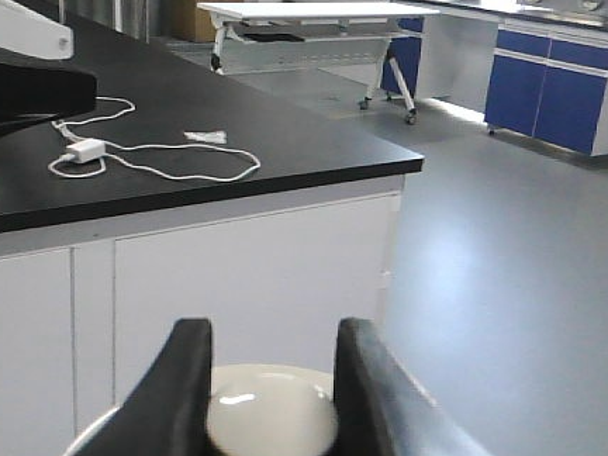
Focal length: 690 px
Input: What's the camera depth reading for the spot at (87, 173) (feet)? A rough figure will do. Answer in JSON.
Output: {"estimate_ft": 3}
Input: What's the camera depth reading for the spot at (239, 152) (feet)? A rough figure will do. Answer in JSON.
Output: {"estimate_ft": 4}
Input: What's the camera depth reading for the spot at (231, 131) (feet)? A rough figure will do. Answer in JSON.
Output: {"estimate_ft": 4}
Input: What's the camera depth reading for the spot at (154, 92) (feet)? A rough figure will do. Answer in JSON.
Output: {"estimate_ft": 5}
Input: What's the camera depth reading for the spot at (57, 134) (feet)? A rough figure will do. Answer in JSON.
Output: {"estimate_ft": 4}
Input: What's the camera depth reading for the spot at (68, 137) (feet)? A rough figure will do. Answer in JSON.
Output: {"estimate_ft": 4}
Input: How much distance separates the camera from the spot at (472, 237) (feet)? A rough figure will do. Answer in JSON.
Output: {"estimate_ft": 10}
